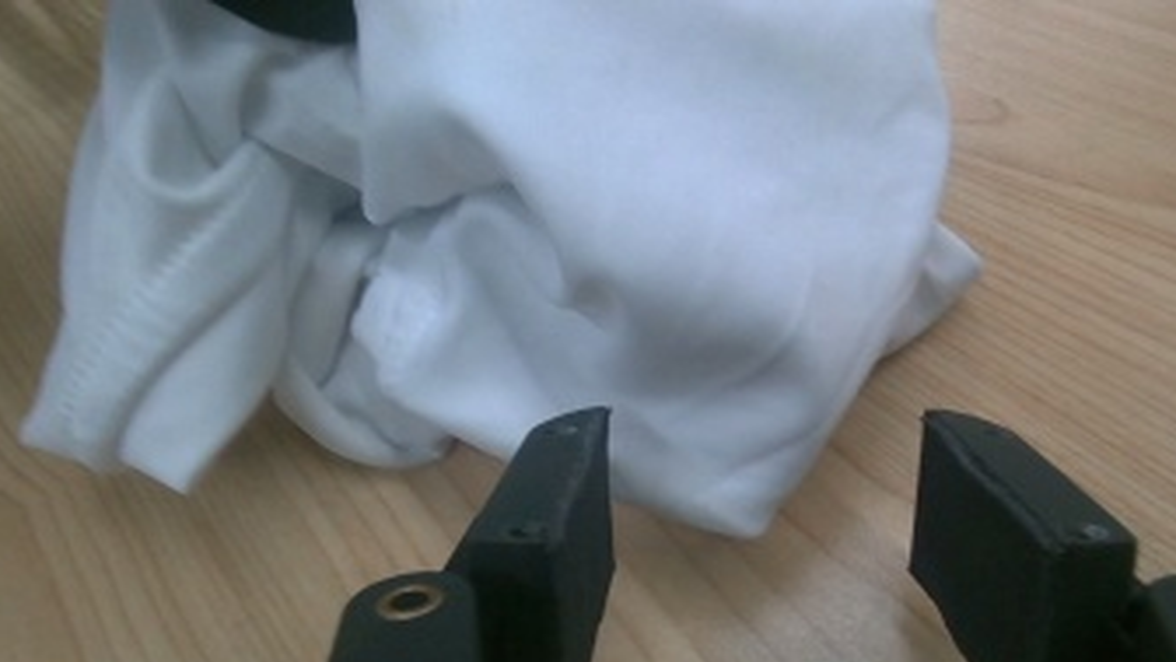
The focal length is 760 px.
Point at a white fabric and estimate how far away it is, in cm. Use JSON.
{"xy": [593, 239], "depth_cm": 8.9}
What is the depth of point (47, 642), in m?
0.13
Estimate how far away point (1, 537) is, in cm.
14.6
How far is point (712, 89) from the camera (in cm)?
9.3
